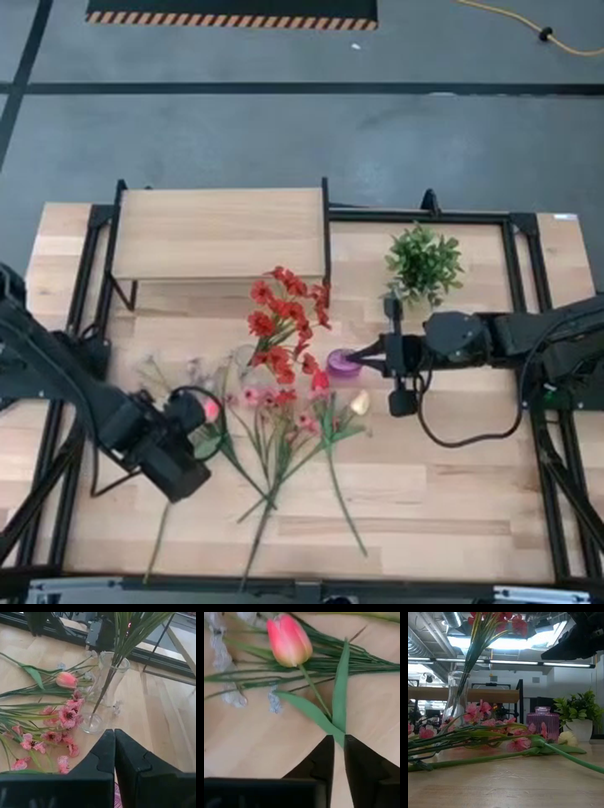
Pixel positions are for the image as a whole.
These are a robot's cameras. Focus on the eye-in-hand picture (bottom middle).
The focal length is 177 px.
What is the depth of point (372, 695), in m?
0.202
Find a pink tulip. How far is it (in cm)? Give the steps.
Pixel: (289, 639)
Opposite edges: (270, 648), (304, 631)
Size in the image = √((304 - 270)² + (648 - 631)²) = 38 px
Physical size ≈ 3.5 cm
Distance from the camera = focal length × physical size / size in the image = 177 × 3.5 / 38 = 16.3 cm
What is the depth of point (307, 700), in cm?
19.1
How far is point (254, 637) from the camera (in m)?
0.187
